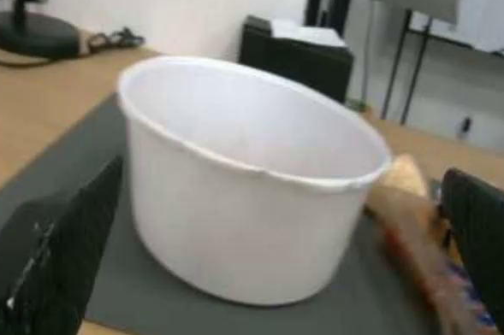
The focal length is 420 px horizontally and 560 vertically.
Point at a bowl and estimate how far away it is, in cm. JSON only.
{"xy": [249, 182], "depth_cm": 26.9}
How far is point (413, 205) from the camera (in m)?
0.427
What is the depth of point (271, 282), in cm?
31.1
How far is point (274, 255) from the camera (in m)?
0.298
